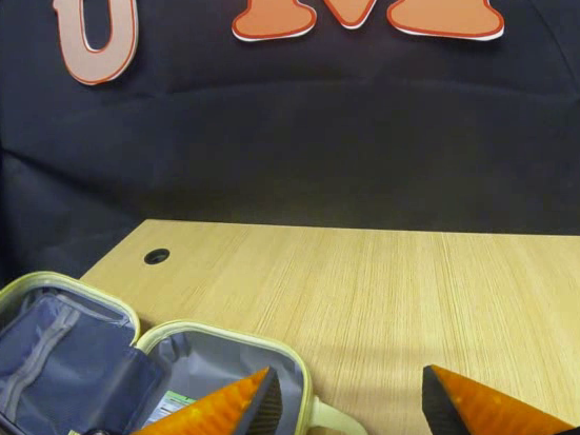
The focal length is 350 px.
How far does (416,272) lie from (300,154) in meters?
0.275

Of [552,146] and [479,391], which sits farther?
[552,146]

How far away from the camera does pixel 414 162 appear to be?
18.97 inches

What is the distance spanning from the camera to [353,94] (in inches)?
17.00

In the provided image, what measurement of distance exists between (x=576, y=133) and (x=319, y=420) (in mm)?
544

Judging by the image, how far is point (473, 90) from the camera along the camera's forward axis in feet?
1.227

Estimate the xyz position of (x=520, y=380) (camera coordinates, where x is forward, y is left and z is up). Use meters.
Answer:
(0.283, -0.258, -0.217)

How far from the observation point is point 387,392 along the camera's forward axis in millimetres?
319

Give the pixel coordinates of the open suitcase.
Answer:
(67,356)

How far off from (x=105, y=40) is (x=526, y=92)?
0.672 metres

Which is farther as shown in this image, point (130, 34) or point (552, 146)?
point (130, 34)

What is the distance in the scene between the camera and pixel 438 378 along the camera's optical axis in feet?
0.391

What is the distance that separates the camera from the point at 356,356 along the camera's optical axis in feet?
1.224

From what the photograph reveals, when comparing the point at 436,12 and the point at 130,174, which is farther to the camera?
the point at 130,174

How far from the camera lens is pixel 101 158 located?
24.87 inches

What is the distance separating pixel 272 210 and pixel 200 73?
30.1 centimetres

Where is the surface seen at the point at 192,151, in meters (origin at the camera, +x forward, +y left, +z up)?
(0.569, 0.174, 0.130)

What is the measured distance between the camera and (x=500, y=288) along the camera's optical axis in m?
0.424
